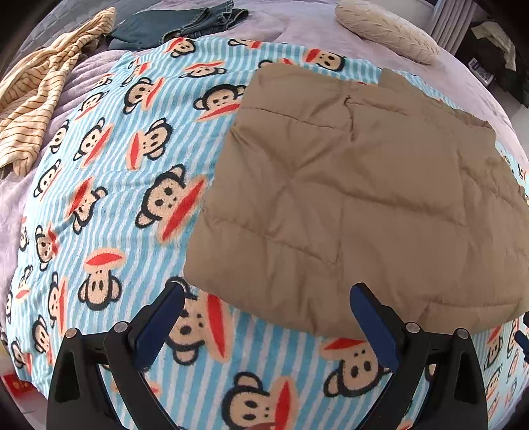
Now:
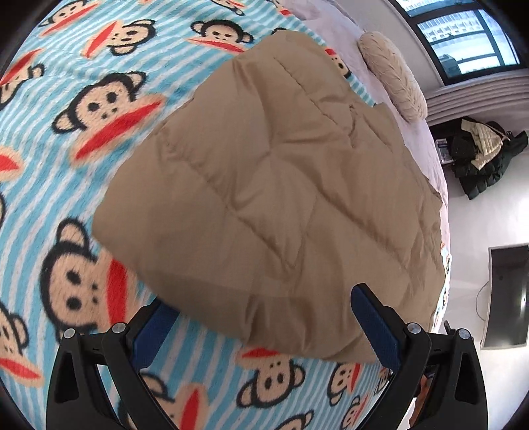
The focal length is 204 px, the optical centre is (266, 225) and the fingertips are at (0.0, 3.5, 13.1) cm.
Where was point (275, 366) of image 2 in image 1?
[360, 355]
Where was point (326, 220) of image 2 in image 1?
[355, 214]
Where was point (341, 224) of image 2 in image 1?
[371, 211]
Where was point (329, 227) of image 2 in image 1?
[360, 218]
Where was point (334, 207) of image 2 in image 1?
[360, 200]
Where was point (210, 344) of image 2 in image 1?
[294, 341]
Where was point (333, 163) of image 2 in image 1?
[343, 164]
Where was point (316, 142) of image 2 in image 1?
[323, 154]
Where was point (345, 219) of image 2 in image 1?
[373, 206]
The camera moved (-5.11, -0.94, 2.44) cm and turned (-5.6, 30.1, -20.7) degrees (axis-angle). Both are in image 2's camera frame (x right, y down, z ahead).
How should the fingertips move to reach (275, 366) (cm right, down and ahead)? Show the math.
In image 1: (360, 355)
Lens distortion: too large to triangulate
Depth ≈ 14.5 cm
Right of the camera ≈ 0.8 cm
Down from the camera ≈ 12.2 cm
Offset = (right, down, depth) − fingertips = (0.8, 12.2, 14.5) − (0.0, 3.5, 13.1) = (0.8, 8.7, 1.4) cm
Between the fingers? no
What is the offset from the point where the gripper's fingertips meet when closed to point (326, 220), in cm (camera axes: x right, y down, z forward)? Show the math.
In image 1: (355, 214)
Lens distortion: too large to triangulate
Depth ≈ 16.2 cm
Right of the camera = (x − centre x) × depth / focal length = (326 − 266) × 16.2 / 204 = 4.8 cm
Down from the camera = (y − centre y) × depth / focal length = (220 − 225) × 16.2 / 204 = -0.4 cm
Offset = (right, down, depth) − fingertips = (4.8, -0.4, 16.2) − (0.0, 3.5, 13.1) = (4.8, -3.9, 3.1) cm
Between the fingers? no
